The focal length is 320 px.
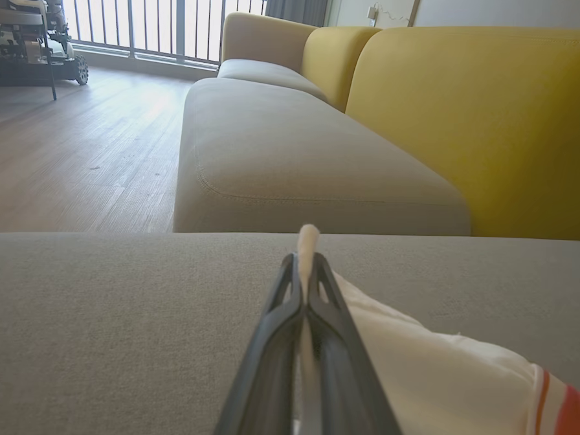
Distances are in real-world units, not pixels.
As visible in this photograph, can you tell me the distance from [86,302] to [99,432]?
94 mm

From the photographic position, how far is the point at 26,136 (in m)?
1.29

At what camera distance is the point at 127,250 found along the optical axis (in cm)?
27.4

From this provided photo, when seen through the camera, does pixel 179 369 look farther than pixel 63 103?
No

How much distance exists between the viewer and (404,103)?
3.084 feet

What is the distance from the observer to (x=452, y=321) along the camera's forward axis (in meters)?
0.24

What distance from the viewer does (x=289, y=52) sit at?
2.19 meters

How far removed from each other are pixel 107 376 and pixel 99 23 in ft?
11.26

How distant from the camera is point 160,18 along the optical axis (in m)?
2.74

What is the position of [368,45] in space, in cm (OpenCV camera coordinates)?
(31.5, -69.7, 125.8)

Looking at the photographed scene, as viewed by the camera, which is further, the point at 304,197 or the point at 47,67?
the point at 47,67

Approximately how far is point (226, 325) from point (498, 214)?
0.61 meters

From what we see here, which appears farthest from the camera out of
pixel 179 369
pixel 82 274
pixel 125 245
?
pixel 125 245

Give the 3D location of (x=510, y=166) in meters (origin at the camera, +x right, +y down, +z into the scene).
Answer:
(0.418, -0.096, 0.579)

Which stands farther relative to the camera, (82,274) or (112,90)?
(112,90)

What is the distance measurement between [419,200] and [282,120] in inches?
16.65

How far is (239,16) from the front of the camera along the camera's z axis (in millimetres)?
2168

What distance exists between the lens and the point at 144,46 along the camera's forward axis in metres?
2.82

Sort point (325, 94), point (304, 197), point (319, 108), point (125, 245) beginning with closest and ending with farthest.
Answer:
point (125, 245) → point (304, 197) → point (319, 108) → point (325, 94)

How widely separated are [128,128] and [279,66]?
980 millimetres

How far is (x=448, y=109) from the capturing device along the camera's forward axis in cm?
75.3

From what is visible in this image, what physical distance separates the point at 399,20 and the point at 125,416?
6.181ft

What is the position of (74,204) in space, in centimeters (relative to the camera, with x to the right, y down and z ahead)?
(-63.1, -3.7, 93.7)
